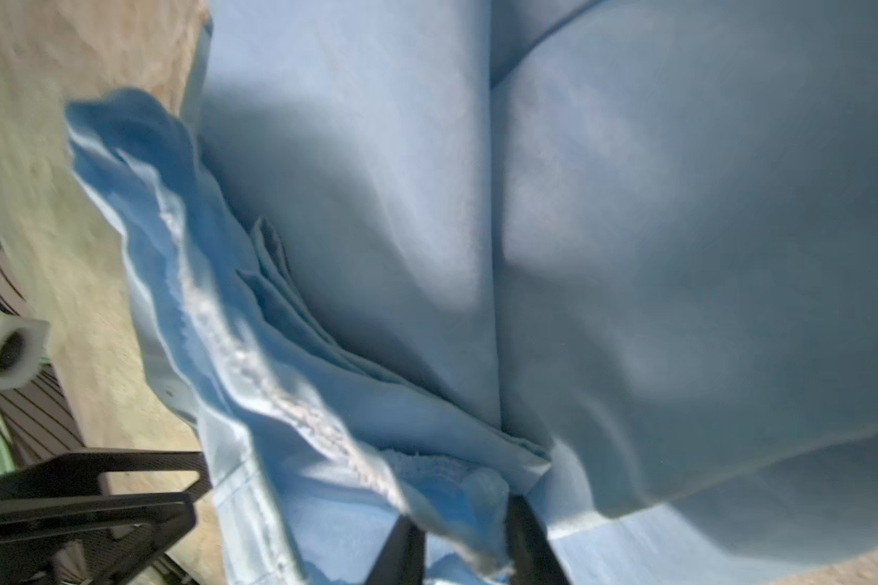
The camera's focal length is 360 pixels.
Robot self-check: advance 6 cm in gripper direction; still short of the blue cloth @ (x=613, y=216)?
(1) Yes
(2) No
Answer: 2
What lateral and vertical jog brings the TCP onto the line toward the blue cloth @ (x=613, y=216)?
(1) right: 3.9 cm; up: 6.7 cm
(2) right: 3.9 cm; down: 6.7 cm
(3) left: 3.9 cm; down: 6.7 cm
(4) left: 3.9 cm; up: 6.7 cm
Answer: 1
